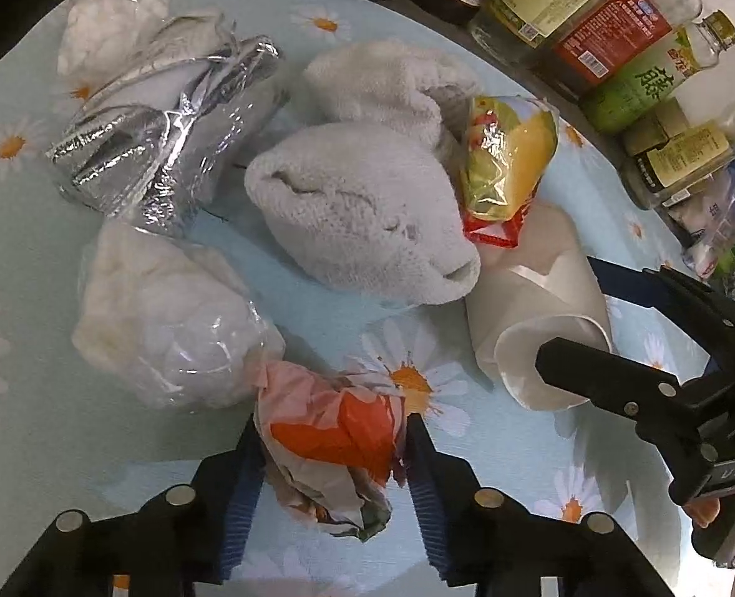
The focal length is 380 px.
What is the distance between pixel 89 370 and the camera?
0.333 ft

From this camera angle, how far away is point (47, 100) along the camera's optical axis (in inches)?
4.46

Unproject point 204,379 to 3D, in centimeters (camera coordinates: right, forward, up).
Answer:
(-3.7, 8.2, -1.8)

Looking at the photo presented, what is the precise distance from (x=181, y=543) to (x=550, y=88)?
0.397 metres

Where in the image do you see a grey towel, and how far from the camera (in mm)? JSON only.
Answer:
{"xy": [361, 211], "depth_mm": 100}

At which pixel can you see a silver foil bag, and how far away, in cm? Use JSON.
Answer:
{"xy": [167, 130], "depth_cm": 8.6}

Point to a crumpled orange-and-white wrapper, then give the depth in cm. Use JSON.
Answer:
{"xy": [336, 436], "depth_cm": 8.0}

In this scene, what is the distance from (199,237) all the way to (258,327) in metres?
0.060

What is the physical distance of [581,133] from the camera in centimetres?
28.7

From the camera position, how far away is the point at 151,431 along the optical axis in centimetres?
10.5

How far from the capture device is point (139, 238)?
78 millimetres

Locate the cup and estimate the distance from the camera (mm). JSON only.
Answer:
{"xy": [523, 311], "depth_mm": 132}

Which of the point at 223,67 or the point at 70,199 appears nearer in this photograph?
the point at 223,67

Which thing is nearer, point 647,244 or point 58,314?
point 58,314

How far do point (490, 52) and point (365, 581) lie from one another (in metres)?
0.355

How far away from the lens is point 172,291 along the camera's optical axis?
0.077 metres

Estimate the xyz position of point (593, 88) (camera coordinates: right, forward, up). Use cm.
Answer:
(22.0, 28.4, 20.5)

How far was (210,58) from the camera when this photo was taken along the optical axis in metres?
0.088

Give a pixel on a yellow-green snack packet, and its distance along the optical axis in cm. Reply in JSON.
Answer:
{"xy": [508, 161], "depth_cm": 13.5}

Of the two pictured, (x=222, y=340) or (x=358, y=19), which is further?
(x=358, y=19)

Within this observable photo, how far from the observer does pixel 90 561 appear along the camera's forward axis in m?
0.046

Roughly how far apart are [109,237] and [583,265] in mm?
175
